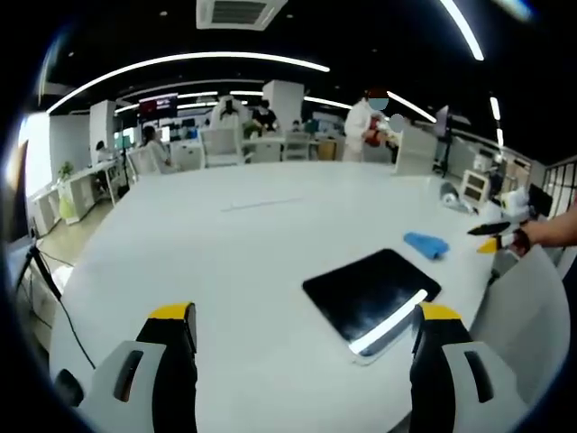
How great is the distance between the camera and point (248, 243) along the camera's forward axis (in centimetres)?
39.0

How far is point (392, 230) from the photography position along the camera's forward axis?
479 mm

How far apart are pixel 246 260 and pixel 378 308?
24.3 centimetres

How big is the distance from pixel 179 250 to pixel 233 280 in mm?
154

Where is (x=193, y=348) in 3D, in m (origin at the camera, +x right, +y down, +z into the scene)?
(-0.055, 0.067, 0.071)

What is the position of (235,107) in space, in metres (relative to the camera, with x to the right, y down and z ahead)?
(-0.814, -1.452, 2.062)

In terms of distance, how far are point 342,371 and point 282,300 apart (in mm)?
135

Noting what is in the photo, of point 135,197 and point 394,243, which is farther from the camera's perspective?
point 135,197

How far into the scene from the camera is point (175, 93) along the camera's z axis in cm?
183.7

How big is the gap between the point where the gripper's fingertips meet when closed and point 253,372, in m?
0.136

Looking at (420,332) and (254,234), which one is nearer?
(420,332)

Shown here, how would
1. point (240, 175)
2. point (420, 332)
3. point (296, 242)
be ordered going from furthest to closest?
point (240, 175), point (296, 242), point (420, 332)

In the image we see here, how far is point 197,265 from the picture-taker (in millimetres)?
311

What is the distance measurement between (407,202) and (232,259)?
27.43 inches

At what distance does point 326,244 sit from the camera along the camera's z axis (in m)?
0.406

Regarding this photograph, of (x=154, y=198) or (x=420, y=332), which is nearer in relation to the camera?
(x=420, y=332)

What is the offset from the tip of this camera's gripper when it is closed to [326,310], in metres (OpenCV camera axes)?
(0.042, 0.077, 0.123)

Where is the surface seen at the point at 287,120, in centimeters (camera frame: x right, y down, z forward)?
(-36.3, -310.3, 535.8)

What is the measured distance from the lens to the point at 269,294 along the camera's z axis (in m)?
0.274

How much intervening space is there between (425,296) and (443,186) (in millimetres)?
871

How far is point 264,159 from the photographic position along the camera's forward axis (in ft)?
9.916

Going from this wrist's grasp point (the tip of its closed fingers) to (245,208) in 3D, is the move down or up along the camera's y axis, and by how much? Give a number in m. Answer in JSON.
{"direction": "up", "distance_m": 0.084}

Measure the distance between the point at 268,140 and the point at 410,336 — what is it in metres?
3.183

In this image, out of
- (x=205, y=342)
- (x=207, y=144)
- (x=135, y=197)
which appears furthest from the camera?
(x=207, y=144)

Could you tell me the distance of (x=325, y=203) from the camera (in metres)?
0.616

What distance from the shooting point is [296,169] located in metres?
1.039

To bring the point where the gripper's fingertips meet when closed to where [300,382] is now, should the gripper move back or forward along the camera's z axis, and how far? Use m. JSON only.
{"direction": "forward", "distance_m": 0.030}
